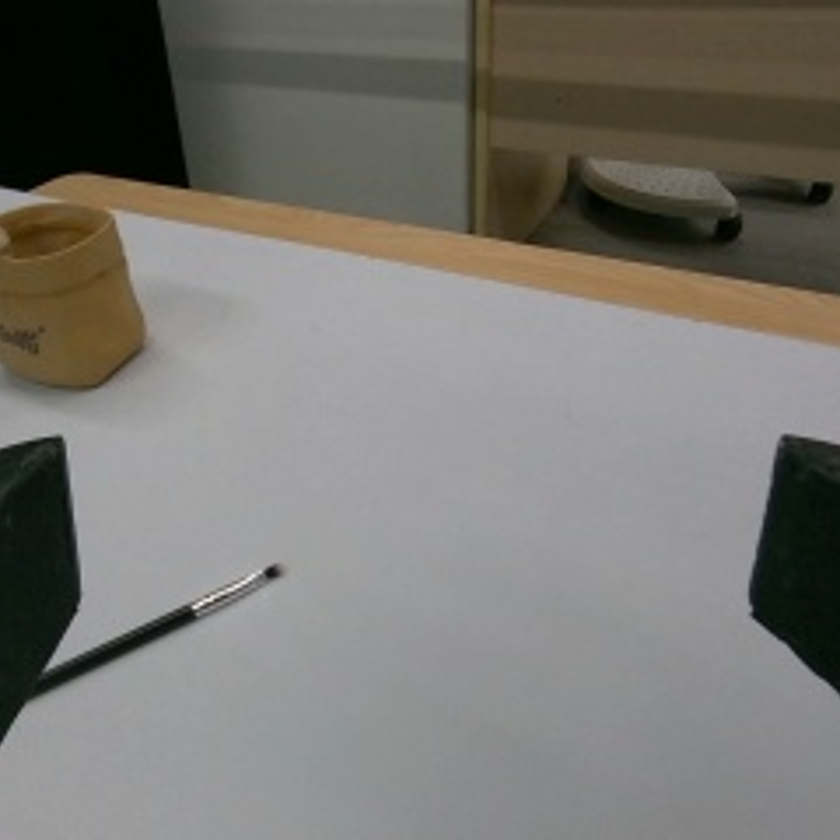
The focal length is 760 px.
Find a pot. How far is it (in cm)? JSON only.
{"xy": [57, 292], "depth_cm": 36.8}
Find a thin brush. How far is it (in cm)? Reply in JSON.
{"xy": [159, 628], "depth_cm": 27.0}
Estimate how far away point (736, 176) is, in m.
2.012
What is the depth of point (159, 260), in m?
0.522
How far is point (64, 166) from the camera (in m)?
1.399
